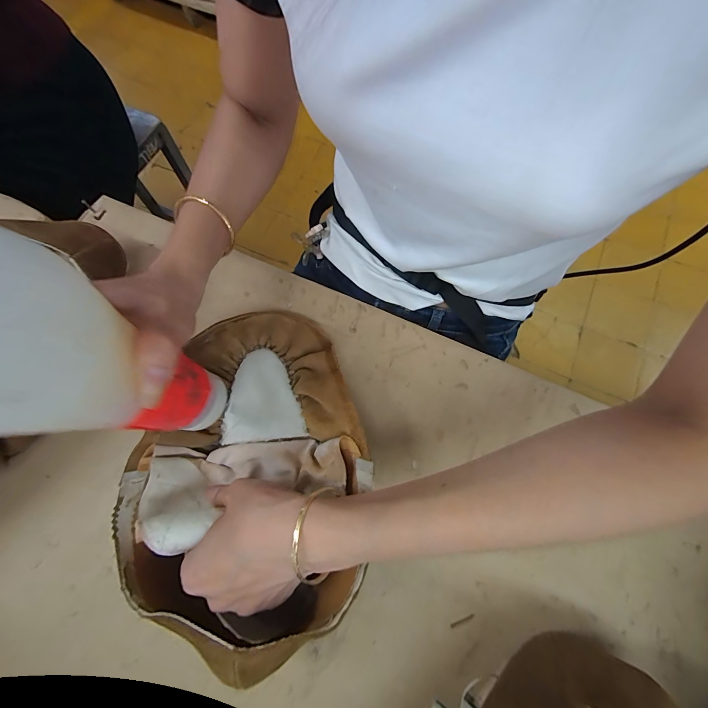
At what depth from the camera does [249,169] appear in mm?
293

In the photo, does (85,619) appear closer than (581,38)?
No

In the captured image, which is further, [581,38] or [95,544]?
[95,544]

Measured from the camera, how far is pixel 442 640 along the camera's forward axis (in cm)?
24.8

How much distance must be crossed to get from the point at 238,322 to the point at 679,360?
319 millimetres

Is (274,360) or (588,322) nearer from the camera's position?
(274,360)

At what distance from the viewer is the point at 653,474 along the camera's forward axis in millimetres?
155

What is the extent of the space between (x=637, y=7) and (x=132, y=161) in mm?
837

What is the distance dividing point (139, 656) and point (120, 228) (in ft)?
1.341

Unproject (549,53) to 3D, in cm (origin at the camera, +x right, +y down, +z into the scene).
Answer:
(7.7, -11.8, 12.8)

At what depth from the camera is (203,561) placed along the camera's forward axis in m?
0.193

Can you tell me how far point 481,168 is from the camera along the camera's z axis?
16.6 centimetres

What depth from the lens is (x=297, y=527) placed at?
0.564ft

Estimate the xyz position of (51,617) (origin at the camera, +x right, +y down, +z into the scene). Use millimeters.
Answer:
(-241, 209, 259)

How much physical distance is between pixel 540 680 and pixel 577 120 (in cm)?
31.6

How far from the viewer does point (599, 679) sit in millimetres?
195

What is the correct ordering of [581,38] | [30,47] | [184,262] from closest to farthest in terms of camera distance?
[581,38]
[184,262]
[30,47]

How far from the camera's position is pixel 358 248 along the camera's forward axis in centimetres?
35.1

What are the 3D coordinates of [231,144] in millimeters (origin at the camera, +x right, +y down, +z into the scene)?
(-108, -184, 286)

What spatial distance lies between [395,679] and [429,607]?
53 mm

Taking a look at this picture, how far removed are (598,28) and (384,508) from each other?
21.9cm

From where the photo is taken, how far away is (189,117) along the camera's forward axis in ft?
4.881

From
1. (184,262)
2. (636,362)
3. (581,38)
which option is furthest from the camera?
(636,362)
